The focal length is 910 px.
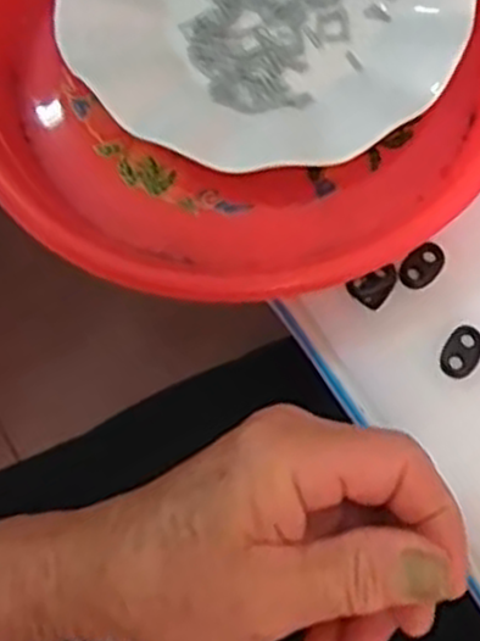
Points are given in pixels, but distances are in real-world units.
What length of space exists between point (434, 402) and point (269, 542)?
0.348ft

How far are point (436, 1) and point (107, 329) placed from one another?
2.301 ft

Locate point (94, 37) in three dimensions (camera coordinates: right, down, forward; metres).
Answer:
(-0.065, -0.124, 0.397)

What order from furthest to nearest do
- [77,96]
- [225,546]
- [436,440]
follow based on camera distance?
[77,96] → [436,440] → [225,546]

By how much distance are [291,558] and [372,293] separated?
0.402 feet

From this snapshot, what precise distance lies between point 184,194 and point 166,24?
8.3cm

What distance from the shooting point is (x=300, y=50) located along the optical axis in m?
0.41

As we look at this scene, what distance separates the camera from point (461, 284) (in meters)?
0.38

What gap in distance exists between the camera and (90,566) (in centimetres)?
31.2

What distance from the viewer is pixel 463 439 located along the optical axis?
14.70 inches

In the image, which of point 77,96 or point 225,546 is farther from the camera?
point 77,96

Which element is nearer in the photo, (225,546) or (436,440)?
(225,546)

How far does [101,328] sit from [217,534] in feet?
2.51

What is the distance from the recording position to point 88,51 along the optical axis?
393mm

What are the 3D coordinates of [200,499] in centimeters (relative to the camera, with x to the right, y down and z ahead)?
(-1.1, 5.3, 30.1)

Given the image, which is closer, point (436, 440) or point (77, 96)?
point (436, 440)

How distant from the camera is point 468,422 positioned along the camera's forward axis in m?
0.37

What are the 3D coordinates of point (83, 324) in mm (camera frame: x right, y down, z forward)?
(-169, 0, 1049)

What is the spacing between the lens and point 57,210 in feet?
1.30

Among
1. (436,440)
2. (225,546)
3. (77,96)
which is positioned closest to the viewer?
(225,546)

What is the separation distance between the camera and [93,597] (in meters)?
0.31

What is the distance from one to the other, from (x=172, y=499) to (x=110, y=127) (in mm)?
181

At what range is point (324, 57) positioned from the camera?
40.8 centimetres
